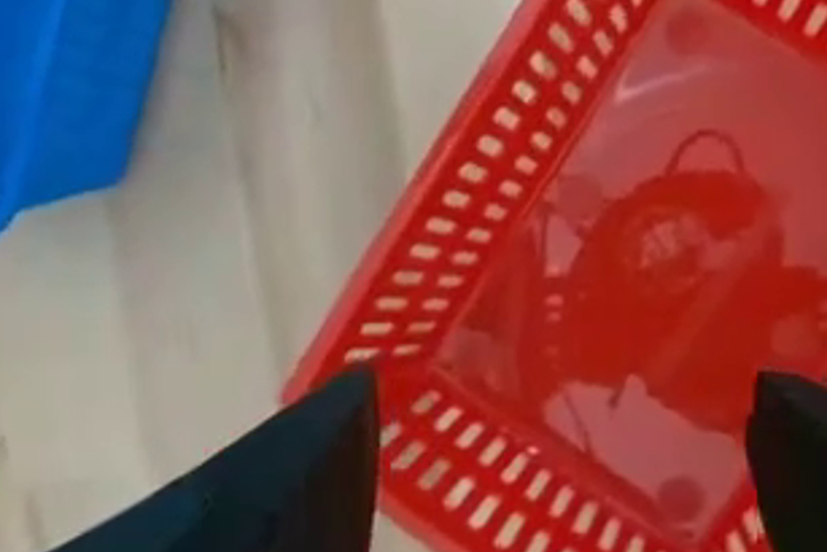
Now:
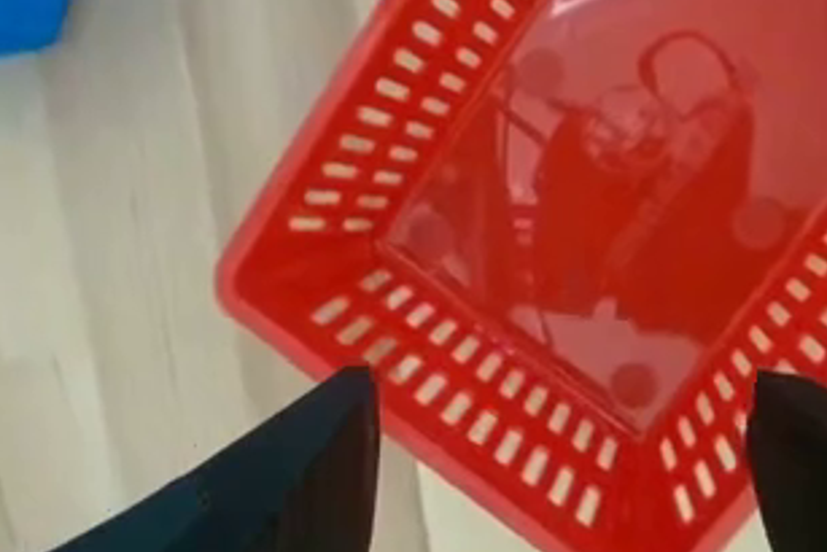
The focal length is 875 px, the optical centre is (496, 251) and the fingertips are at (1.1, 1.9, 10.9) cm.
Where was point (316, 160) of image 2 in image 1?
[373, 294]
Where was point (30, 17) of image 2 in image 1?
[100, 161]
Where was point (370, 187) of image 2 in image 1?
[420, 314]
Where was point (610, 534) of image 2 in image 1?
out of view
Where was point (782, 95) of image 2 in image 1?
[812, 207]
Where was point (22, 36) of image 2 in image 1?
[92, 178]
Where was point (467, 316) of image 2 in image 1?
[514, 435]
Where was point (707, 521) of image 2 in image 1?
out of view
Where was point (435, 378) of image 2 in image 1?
[486, 501]
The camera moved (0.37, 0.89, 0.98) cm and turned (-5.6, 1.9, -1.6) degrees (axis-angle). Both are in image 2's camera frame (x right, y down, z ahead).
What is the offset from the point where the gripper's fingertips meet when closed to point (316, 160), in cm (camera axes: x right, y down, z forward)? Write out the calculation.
Match in image 1: (373, 294)
Lens distortion: small
Without the rotation = (373, 294) rotated by (5.6, -1.9, 1.6) degrees = (343, 205)
Shift in y = 205 - 160 = 45 px
Pixels from centre = 205 - 251 = -46 px
Depth = (focal length × move down - pixels from centre × move ahead) / shift = (875 × 0.89 - (-46) × 0.98) / 45 = (778.75 - (-45.08)) / 45 = 823.83 / 45 = 18.3 cm
Right of the camera = (x - centre x) × depth / focal length = (316 - 496) × 18.3 / 875 = -3.8 cm
Down from the camera = (y - centre y) × depth / focal length = (160 - 251) × 18.3 / 875 = -1.9 cm
From the fingertips = (right, down, depth) - fingertips = (-3.8, -1.9, 18.3) - (1.1, 1.9, 10.9) = (-4.9, -3.8, 7.4) cm
Between the fingers? no
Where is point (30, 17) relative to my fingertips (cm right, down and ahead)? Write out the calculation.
Match in image 1: (100, 161)
Lens distortion: small
Without the rotation = (100, 161) rotated by (5.6, -1.9, 1.6) degrees = (62, 59)
Shift in y = 59 - 17 = 42 px
Pixels from centre = 59 - 251 = -192 px
Depth = (focal length × move down - pixels from centre × move ahead) / shift = (875 × 0.89 - (-192) × 0.98) / 42 = (778.75 - (-188.16)) / 42 = 966.91 / 42 = 23.0 cm
Right of the camera ≈ -12.4 cm
Down from the camera ≈ -6.2 cm
From the fingertips = (right, down, depth) - fingertips = (-12.4, -6.2, 23.0) - (1.1, 1.9, 10.9) = (-13.5, -8.1, 12.1) cm
Between the fingers? no
